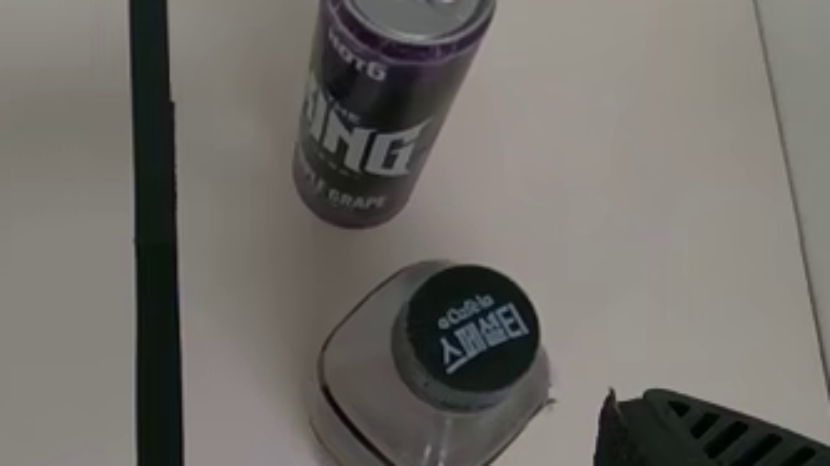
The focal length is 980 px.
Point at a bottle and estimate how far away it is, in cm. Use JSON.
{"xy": [432, 385], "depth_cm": 27.1}
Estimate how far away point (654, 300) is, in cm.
46.1
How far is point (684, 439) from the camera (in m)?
0.101
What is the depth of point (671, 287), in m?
0.464
